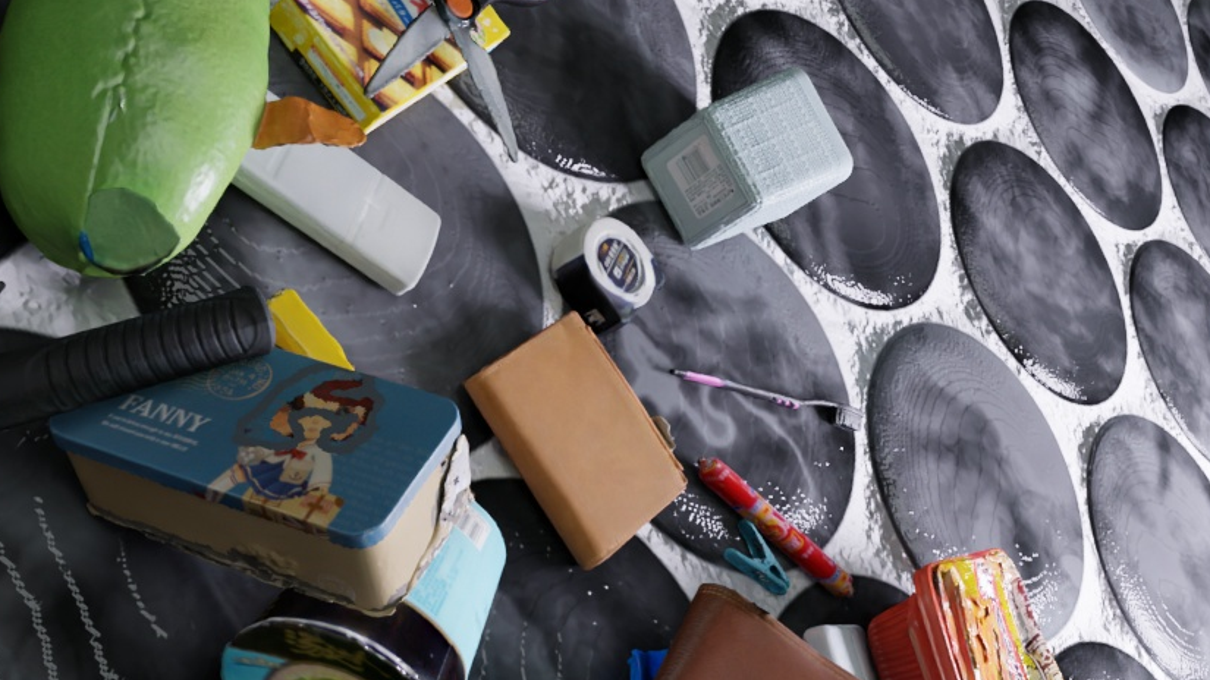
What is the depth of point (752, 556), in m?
0.867
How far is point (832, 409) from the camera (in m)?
0.930
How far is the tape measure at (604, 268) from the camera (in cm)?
85.7
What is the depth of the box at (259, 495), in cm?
59.4
